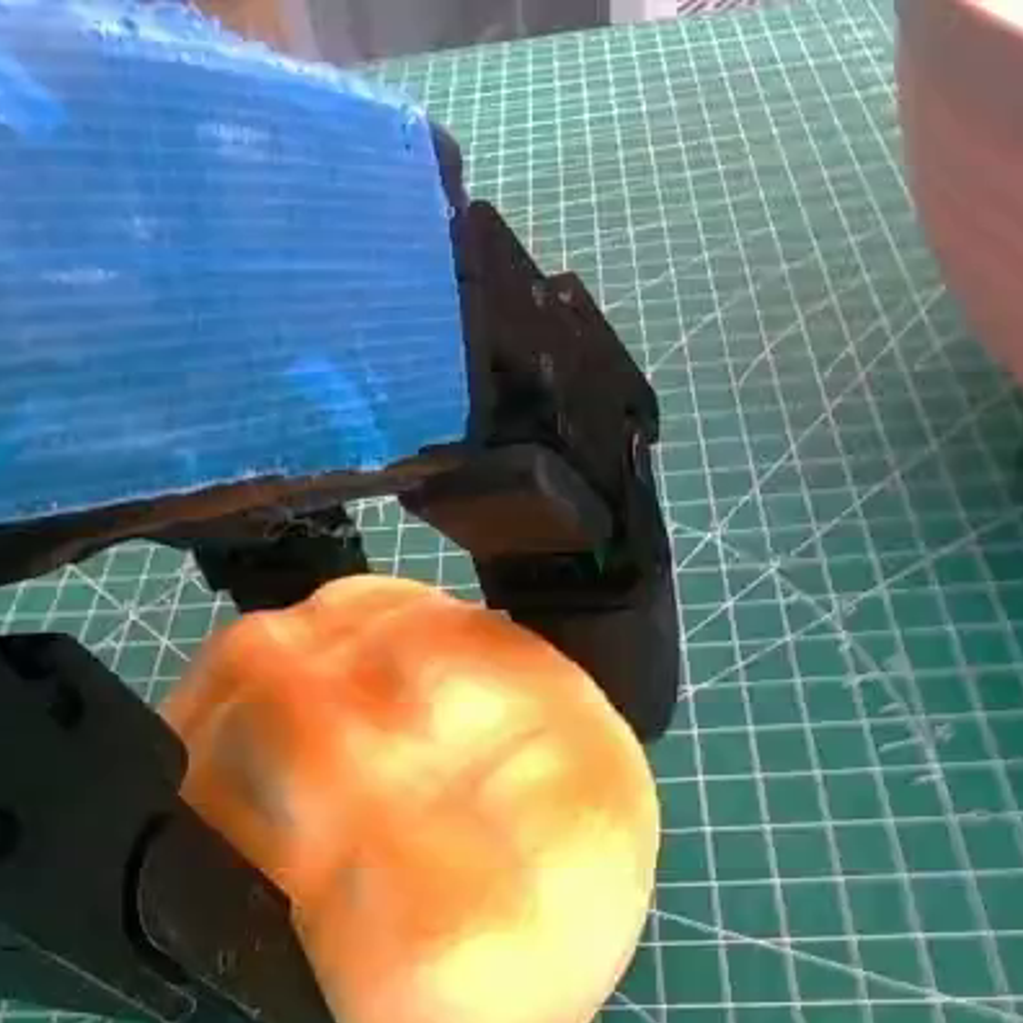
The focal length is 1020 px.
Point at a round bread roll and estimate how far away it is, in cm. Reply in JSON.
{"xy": [386, 827], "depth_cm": 12.1}
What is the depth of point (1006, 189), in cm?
14.1
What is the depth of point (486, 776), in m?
0.125
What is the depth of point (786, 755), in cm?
17.2
